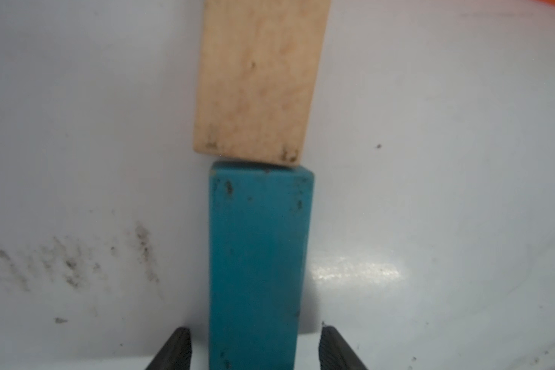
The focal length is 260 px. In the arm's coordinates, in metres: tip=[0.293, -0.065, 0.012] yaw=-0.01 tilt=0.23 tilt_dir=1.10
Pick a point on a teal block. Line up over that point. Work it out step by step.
Teal block: pixel (260, 197)
Going straight down, the gripper lands at: (256, 342)
Offset right in the picture ≈ 0.000 m
Offset up in the picture ≈ 0.056 m
Picture right, in the arm's axes = (cos(yaw), sin(yaw)) = (cos(-0.01), sin(-0.01)) = (1.000, -0.010)
Picture up, in the arm's axes = (-sin(yaw), cos(yaw)) = (0.010, 1.000)
Move = offset right × picture right + offset up × picture up = 0.000 × (1.000, -0.010) + 0.056 × (0.010, 1.000) = (0.001, 0.056) m
New position = tip + move = (0.293, -0.065) + (0.001, 0.056) = (0.294, -0.009) m
Length of the move = √(0.001² + 0.056²) = 0.056 m
Lined up before the move (within 0.02 m)? 0.056 ≥ 0.02, so no
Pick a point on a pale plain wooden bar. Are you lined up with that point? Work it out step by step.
Pale plain wooden bar: pixel (265, 16)
Going straight down, the gripper lands at: (256, 342)
Offset right in the picture ≈ 0.002 m
Offset up in the picture ≈ 0.096 m
Picture right, in the arm's axes = (cos(yaw), sin(yaw)) = (cos(-0.01), sin(-0.01)) = (1.000, -0.010)
Picture up, in the arm's axes = (-sin(yaw), cos(yaw)) = (0.010, 1.000)
Move = offset right × picture right + offset up × picture up = 0.002 × (1.000, -0.010) + 0.096 × (0.010, 1.000) = (0.003, 0.096) m
New position = tip + move = (0.293, -0.065) + (0.003, 0.096) = (0.296, 0.031) m
Length of the move = √(0.003² + 0.096²) = 0.096 m
Lined up (within 0.02 m)? 0.096 ≥ 0.02, so no
